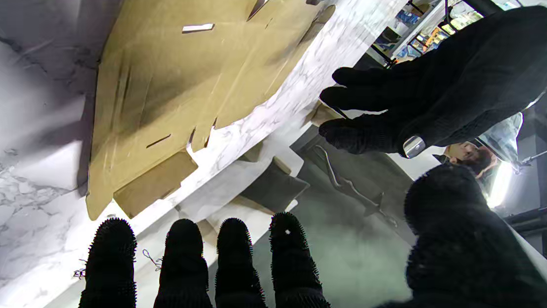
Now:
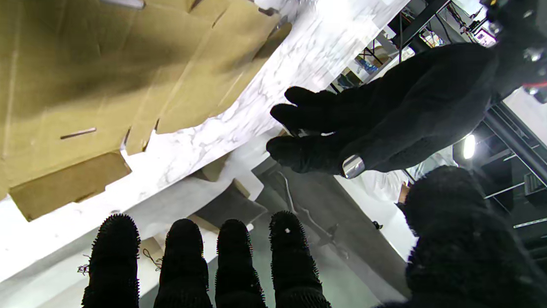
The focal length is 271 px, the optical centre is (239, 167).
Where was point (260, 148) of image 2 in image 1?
[297, 123]
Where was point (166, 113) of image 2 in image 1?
[223, 110]
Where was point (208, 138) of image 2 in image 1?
[254, 124]
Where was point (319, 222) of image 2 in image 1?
[363, 192]
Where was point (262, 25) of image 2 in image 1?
[308, 14]
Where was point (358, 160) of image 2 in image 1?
[418, 140]
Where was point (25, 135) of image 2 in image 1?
[125, 150]
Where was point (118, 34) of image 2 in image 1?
[193, 54]
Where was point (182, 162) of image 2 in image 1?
[231, 149]
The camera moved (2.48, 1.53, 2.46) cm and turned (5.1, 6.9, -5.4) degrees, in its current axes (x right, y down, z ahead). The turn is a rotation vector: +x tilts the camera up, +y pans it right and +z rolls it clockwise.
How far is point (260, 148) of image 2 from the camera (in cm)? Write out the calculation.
In image 1: (297, 123)
Lens distortion: small
Corrected for the turn = (297, 123) rotated by (-5.1, -6.9, 5.4) degrees = (266, 152)
Shift in x = 266 - 260 = 6 px, too small to triangulate
Estimated depth ≈ 107.9 cm
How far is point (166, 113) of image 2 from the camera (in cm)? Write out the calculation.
In image 1: (223, 110)
Lens distortion: small
Corrected for the turn = (223, 110) rotated by (-5.1, -6.9, 5.4) degrees = (195, 131)
Shift in x = 195 - 166 = 29 px
Pixels from centre = 195 - 239 = -44 px
Depth = (focal length · move right - pixels from centre · move ahead) / shift = (271 · 2.48 - (-44) · 2.46) / 29 = (672.08 - (-108.24)) / 29 = 780.32 / 29 = 26.9 cm
